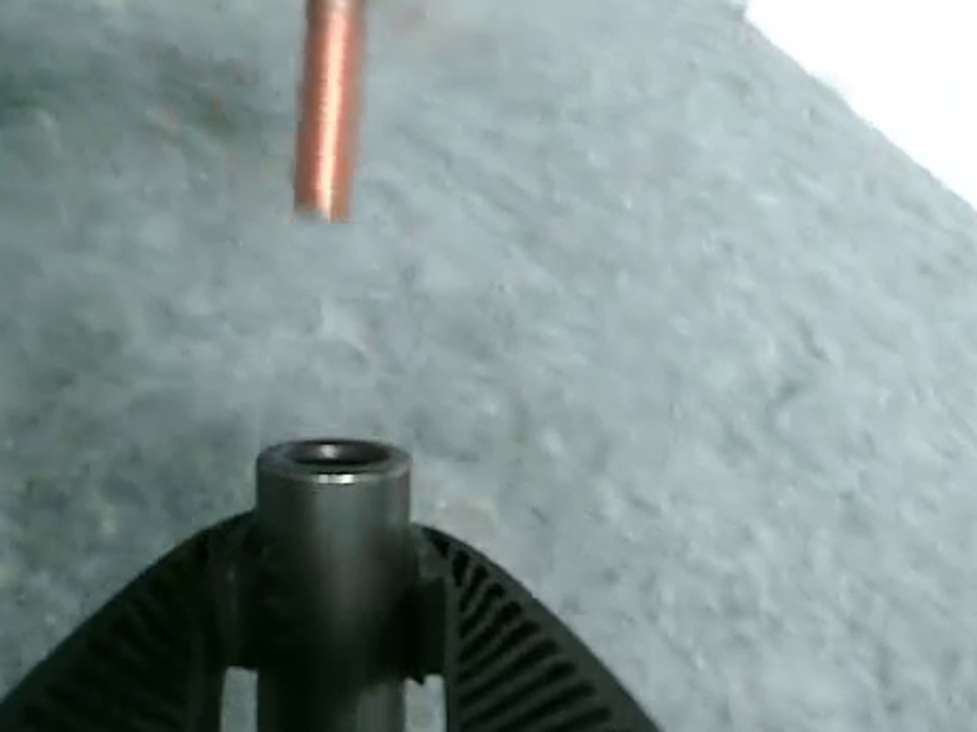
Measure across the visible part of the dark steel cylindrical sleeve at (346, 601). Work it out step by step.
Real span ~ 1.6 cm
Edge pixels: (265, 602), (402, 601)
Apparent span = sqrt((402 - 265)**2 + (602 - 601)**2) = 137 px
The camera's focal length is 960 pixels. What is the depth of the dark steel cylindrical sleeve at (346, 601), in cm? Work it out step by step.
Depth = focal length * real span / apparent span = 960 * 1.6 / 137 = 11.2 cm
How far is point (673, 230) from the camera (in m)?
0.324
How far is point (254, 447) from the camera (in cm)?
21.6
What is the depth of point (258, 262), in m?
0.250
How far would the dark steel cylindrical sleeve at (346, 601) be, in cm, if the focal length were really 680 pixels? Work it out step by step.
Depth = focal length * real span / apparent span = 680 * 1.6 / 137 = 7.9 cm
